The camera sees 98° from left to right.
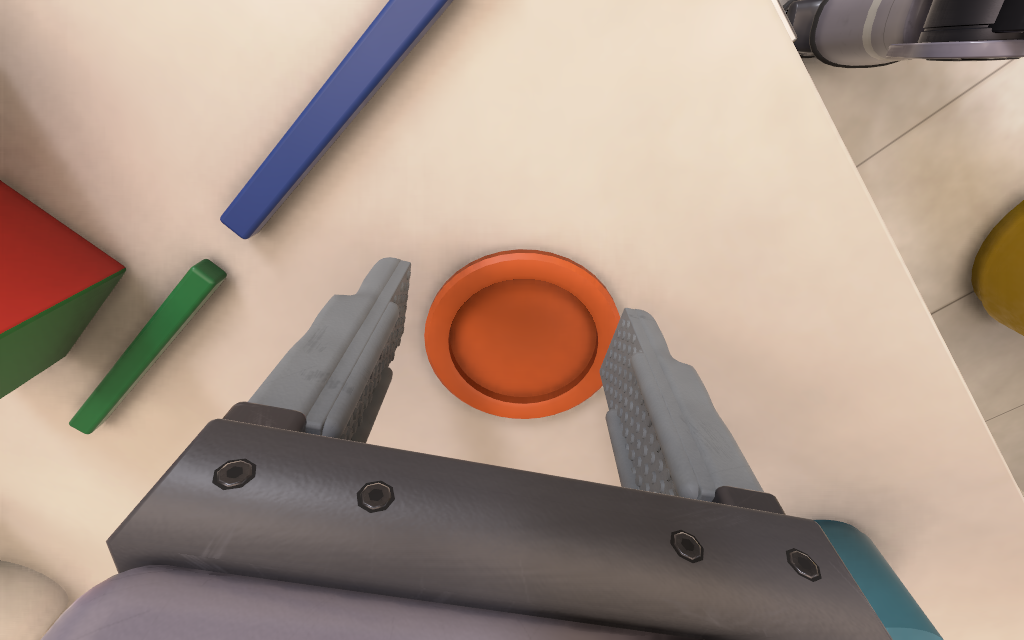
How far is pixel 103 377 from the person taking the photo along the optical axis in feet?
0.73

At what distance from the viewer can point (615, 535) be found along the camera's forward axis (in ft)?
0.20

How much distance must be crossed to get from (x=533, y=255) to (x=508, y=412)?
3.29 inches

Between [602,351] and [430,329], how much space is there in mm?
78

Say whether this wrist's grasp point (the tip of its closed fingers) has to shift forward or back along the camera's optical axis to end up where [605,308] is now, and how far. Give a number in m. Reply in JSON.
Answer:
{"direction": "forward", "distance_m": 0.037}

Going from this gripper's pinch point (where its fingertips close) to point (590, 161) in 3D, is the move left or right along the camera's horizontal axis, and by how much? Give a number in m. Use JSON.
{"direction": "right", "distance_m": 0.029}

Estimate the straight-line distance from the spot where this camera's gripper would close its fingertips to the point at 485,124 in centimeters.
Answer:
7.1

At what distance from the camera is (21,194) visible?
175 millimetres

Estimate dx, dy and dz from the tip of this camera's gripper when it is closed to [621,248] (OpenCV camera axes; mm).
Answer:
(45, -29, 29)

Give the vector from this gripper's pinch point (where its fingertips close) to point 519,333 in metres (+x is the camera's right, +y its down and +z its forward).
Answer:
(0.004, 0.006, 0.051)

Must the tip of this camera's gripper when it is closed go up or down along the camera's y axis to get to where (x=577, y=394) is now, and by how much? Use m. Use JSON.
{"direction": "down", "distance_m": 0.036}

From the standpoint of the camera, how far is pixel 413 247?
0.604ft

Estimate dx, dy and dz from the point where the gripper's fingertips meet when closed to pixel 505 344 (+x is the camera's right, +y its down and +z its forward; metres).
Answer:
(-0.003, 0.012, 0.054)

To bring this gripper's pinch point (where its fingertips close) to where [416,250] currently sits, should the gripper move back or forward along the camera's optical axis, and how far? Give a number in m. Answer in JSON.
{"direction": "forward", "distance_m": 0.031}

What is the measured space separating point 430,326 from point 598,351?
7.7cm

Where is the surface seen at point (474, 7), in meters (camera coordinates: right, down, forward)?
(-0.012, -0.100, 0.142)

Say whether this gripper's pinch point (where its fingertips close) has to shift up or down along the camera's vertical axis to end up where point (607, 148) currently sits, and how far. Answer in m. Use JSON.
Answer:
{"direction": "up", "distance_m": 0.063}

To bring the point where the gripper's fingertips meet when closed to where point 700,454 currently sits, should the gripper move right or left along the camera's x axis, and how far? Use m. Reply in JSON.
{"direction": "right", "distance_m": 0.040}

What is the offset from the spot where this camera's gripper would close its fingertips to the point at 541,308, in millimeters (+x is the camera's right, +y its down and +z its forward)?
(13, -5, 44)

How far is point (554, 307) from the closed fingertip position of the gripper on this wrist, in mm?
48
